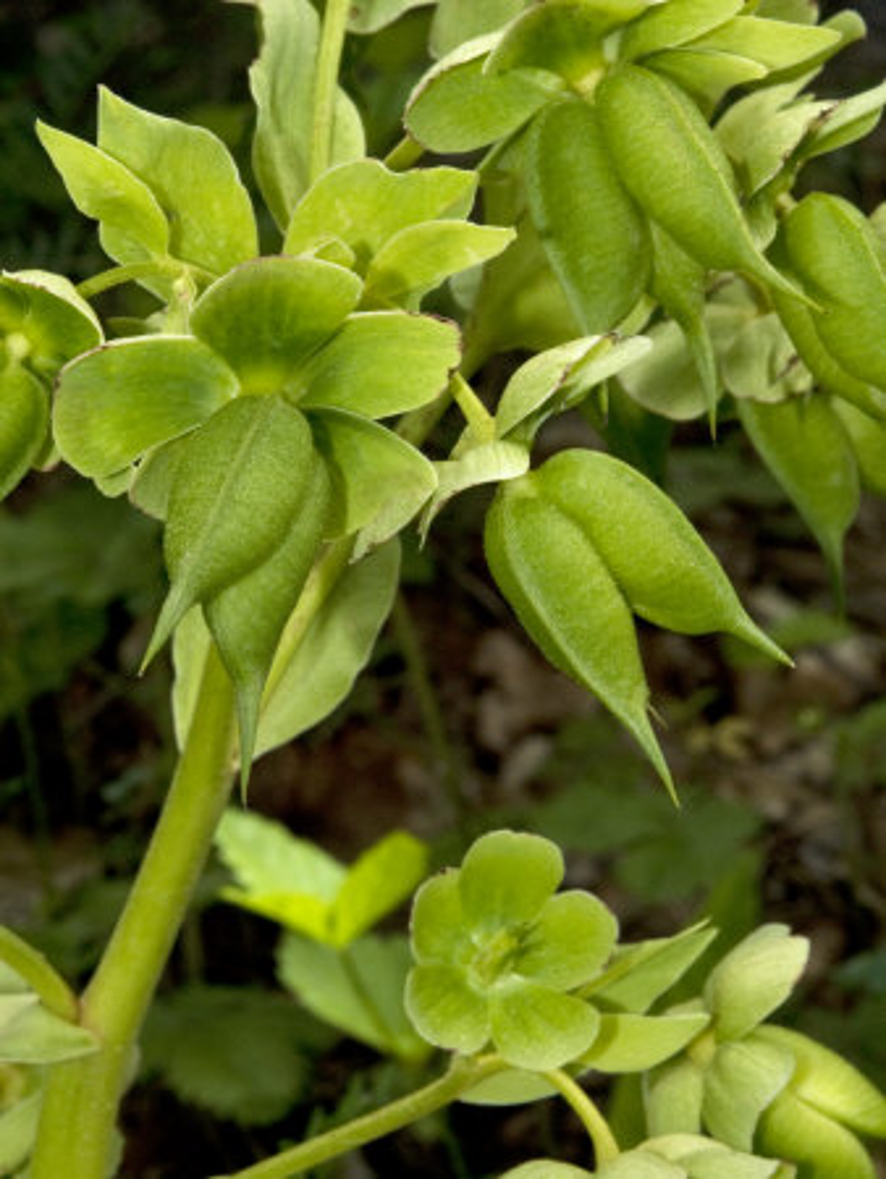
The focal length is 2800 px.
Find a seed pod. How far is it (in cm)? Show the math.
Location: (268, 603)
Edges: (242, 782), (318, 457)
Size in pixels = sqrt((318 - 242)^2 + (782 - 457)^2) = 334 px
Physical size ≈ 2.2 cm
Distance from the camera = focal length * physical size / size in pixels = 2800 * 2.2 / 334 = 18.4 cm
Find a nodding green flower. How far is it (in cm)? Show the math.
Location: (507, 954)
Edges: (501, 831), (515, 1065)
Size in pixels = sqrt((515 - 501)^2 + (1065 - 831)^2) = 234 px
Physical size ≈ 1.9 cm
Distance from the camera = focal length * physical size / size in pixels = 2800 * 1.9 / 234 = 22.7 cm
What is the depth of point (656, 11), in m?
0.200
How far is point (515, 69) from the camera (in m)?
0.203
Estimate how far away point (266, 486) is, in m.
0.186
